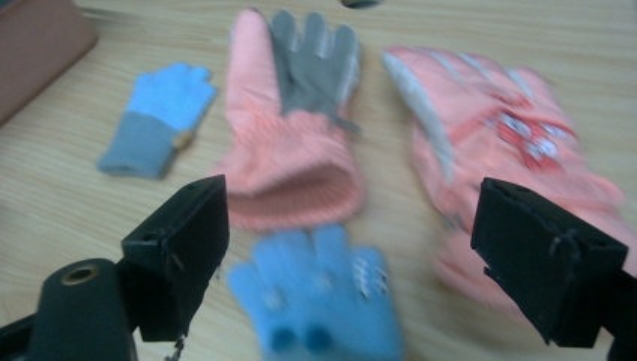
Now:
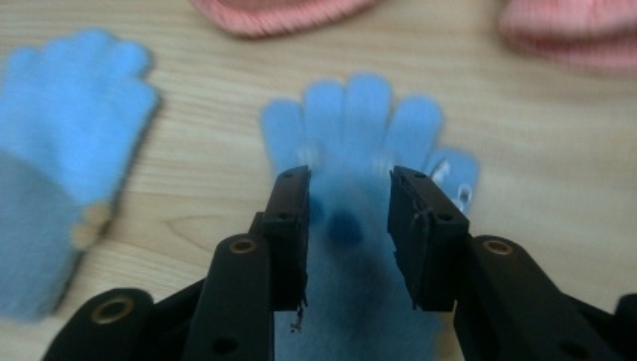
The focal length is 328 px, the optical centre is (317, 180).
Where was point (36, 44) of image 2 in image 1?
[109, 201]
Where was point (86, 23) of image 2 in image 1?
[144, 189]
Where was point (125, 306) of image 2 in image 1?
on the gripper
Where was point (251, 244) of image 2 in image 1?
on the gripper
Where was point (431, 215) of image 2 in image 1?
on the gripper
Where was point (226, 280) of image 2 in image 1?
on the gripper
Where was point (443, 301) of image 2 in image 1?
on the gripper
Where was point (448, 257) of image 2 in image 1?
on the gripper
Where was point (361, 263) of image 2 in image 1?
out of view
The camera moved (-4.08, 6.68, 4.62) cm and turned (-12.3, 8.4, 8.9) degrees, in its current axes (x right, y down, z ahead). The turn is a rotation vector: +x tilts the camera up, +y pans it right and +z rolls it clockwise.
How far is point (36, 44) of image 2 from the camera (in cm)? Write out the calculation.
Match in image 1: (109, 201)
Lens distortion: small
Without the rotation = (109, 201) rotated by (12.3, -8.4, -8.9) degrees = (36, 169)
Shift in y = 169 - 44 = 125 px
Pixels from centre = 169 - 180 = -11 px
Depth = (focal length * move down - pixels from centre * move ahead) / shift = (328 * 6.68 - (-11) * 4.62) / 125 = (2191.04 - (-50.82)) / 125 = 2241.86 / 125 = 17.9 cm
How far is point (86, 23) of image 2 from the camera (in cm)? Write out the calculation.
Match in image 1: (144, 189)
Lens distortion: small
Without the rotation = (144, 189) rotated by (12.3, -8.4, -8.9) degrees = (73, 149)
Shift in y = 149 - 23 = 126 px
Pixels from centre = 149 - 180 = -31 px
Depth = (focal length * move down - pixels from centre * move ahead) / shift = (328 * 6.68 - (-31) * 4.62) / 126 = (2191.04 - (-143.22)) / 126 = 2334.26 / 126 = 18.5 cm
